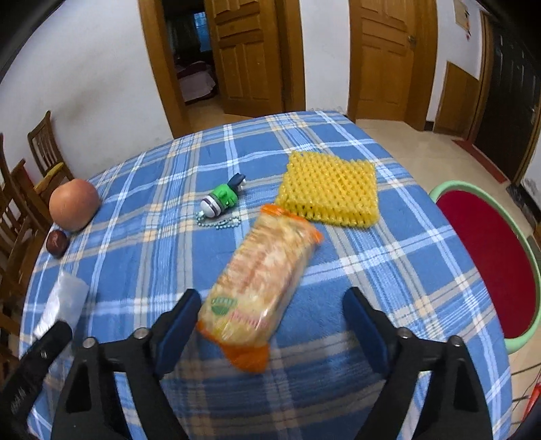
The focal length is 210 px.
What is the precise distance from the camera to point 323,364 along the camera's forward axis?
9.6cm

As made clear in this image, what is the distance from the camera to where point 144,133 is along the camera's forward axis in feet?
3.818

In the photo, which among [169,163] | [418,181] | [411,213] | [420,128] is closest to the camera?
[411,213]

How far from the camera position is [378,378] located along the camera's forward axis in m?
0.084

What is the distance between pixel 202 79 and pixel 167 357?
332.5cm

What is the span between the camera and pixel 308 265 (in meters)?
0.134

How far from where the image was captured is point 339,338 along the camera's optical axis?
4.07 inches

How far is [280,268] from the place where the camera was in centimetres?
11.4

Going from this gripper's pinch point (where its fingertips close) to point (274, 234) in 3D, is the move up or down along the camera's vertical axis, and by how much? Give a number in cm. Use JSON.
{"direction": "up", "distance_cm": 3.7}

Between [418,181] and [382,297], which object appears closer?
[382,297]

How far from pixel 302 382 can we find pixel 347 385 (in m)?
0.025

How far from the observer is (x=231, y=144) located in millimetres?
247

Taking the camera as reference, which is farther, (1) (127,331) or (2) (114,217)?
(2) (114,217)

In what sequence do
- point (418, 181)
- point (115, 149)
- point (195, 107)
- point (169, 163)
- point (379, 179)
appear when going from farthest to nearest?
1. point (195, 107)
2. point (115, 149)
3. point (418, 181)
4. point (169, 163)
5. point (379, 179)

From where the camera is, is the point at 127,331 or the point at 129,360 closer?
the point at 129,360

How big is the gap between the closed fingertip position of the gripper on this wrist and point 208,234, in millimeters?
69

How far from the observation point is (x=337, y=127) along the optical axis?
251mm

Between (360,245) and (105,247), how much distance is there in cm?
23.4

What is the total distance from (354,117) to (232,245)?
67.92 inches

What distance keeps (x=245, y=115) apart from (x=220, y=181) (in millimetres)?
1945

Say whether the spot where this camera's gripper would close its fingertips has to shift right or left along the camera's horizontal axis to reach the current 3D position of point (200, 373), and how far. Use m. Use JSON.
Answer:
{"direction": "left", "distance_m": 0.042}

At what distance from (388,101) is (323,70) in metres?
0.875

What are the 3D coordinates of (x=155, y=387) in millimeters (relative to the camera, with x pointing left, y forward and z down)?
(35, 42, 45)

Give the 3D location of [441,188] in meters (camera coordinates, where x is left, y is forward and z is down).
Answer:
(-0.222, 0.197, -0.061)

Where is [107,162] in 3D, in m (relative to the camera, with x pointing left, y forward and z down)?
(1.319, 1.207, -0.582)

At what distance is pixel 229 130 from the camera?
0.276 metres

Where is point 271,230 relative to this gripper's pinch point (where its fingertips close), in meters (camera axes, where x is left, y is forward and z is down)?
(0.001, 0.001, -0.039)
